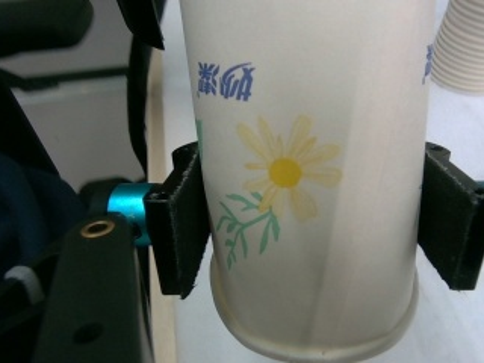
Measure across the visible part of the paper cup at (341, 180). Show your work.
True span ~ 5.5 cm
Endpoints: (204, 180), (421, 180)
Span in the image = 421 - 204 = 217 px
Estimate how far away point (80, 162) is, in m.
1.058
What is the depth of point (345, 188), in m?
0.074
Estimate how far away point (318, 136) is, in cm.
7.0
